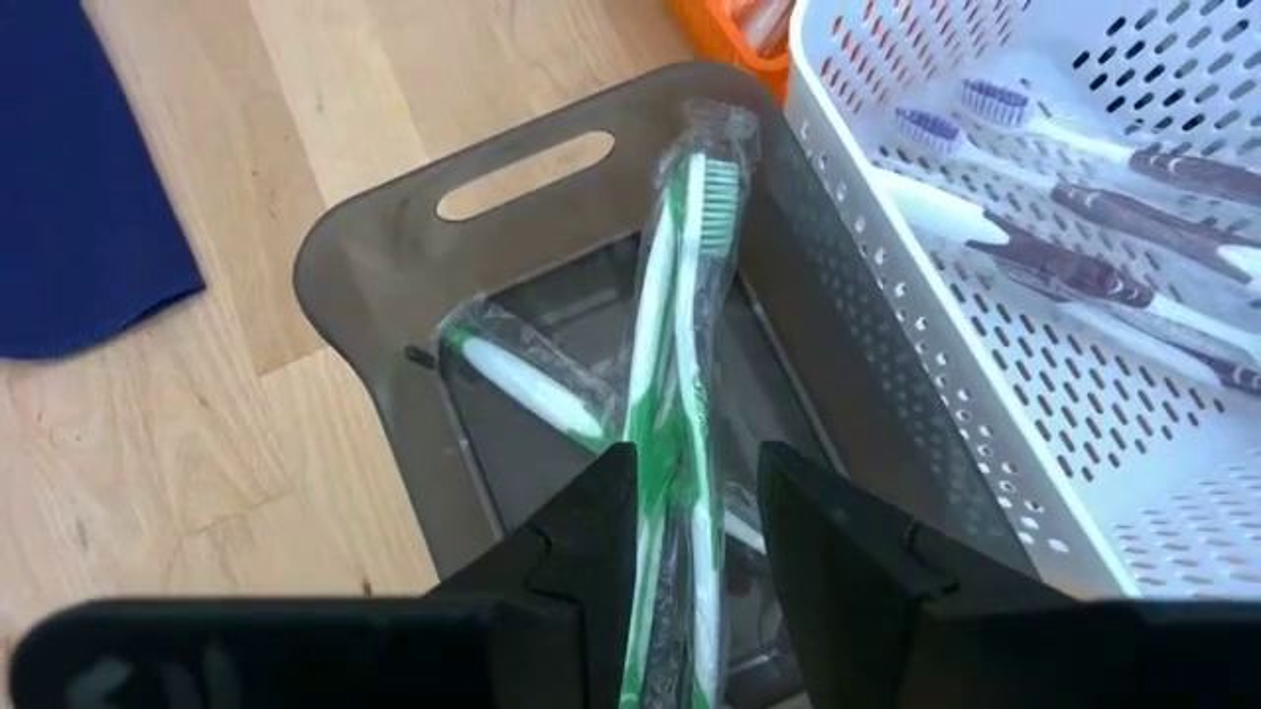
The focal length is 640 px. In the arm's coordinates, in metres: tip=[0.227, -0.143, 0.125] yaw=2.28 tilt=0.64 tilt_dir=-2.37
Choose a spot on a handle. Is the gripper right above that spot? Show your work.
Handle: at (670, 491)
Spot straight below the gripper: (681, 500)
Error right in the picture ≈ -0.003 m
Error up in the picture ≈ 0.003 m
Picture right, in the arm's axes = (cos(yaw), sin(yaw)) = (cos(2.28), sin(2.28)) = (-0.651, 0.759)
Picture up, in the arm's axes = (-sin(yaw), cos(yaw)) = (-0.759, -0.651)
Move = error right × picture right + error up × picture up = -0.003 × (-0.651, 0.759) + 0.003 × (-0.759, -0.651) = (0.000, -0.004) m
New position = tip + move = (0.227, -0.143) + (0.000, -0.004) = (0.227, -0.147) m
Distance to move = √(0.000² + (-0.004)²) = 0.004 m
Lined up (within 0.02 m)? 0.004 < 0.02, so yes
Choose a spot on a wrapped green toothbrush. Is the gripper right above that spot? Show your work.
Wrapped green toothbrush: at (678, 337)
Spot straight below the gripper: (681, 500)
Error right in the picture ≈ 0.000 m
Error up in the picture ≈ 0.049 m
Picture right, in the arm's axes = (cos(yaw), sin(yaw)) = (cos(2.28), sin(2.28)) = (-0.651, 0.759)
Picture up, in the arm's axes = (-sin(yaw), cos(yaw)) = (-0.759, -0.651)
Move = error right × picture right + error up × picture up = 0.000 × (-0.651, 0.759) + 0.049 × (-0.759, -0.651) = (-0.037, -0.032) m
New position = tip + move = (0.227, -0.143) + (-0.037, -0.032) = (0.190, -0.175) m
Distance to move = √((-0.037)² + (-0.032)²) = 0.049 m
Lined up (within 0.02 m)? 0.049 ≥ 0.02, so no
